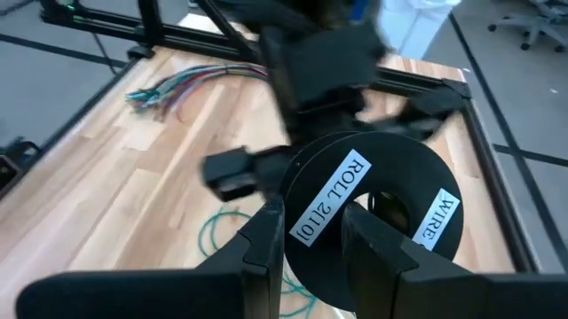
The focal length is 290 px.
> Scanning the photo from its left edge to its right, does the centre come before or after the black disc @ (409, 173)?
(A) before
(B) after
A
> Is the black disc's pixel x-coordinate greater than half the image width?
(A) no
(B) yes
B
